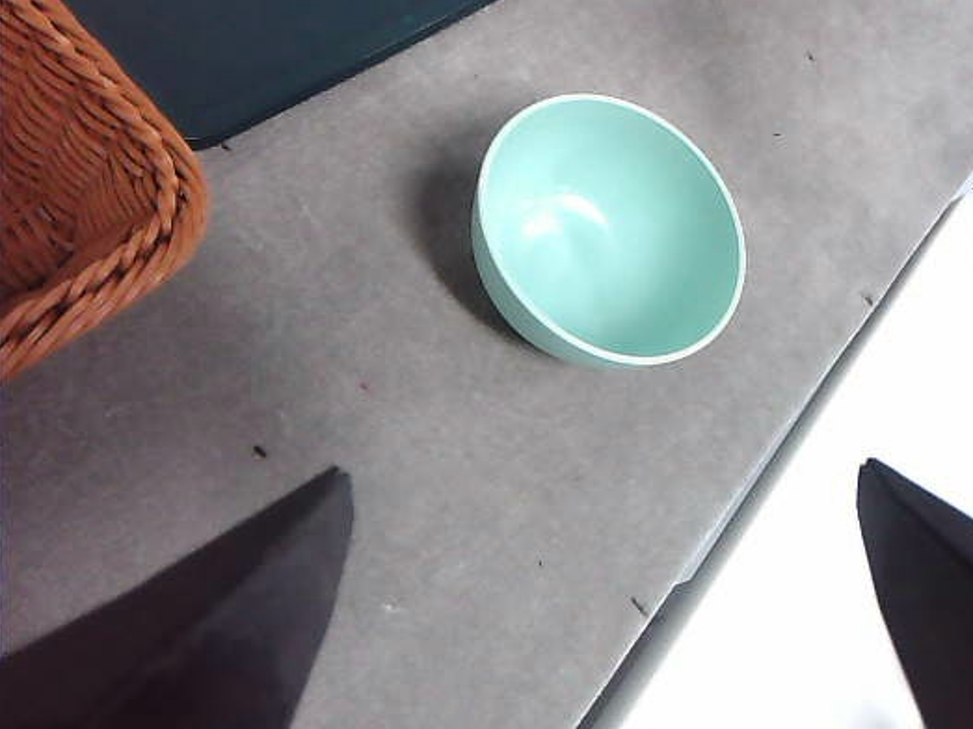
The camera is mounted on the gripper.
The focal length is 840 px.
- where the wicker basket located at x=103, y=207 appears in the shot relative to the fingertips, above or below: above
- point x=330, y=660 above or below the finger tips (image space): below
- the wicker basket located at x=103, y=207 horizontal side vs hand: left
